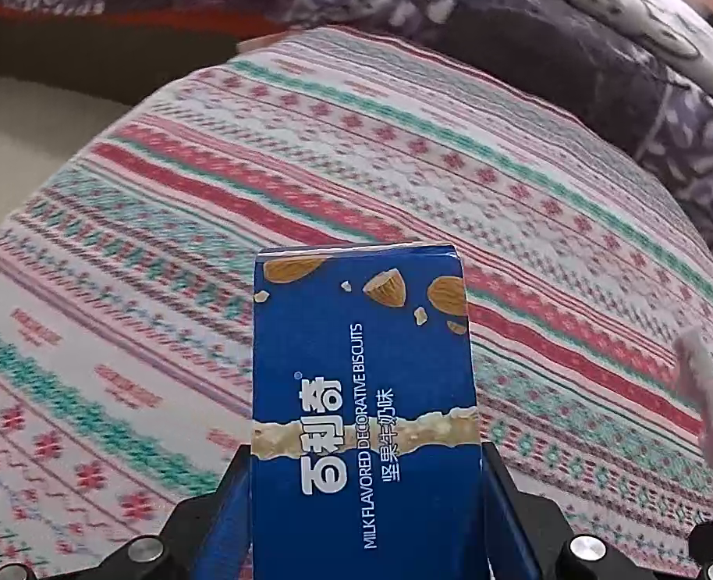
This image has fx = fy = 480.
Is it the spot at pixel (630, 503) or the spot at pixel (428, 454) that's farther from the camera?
the spot at pixel (630, 503)
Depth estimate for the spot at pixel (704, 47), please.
472 mm
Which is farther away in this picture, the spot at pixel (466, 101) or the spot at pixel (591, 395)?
the spot at pixel (466, 101)
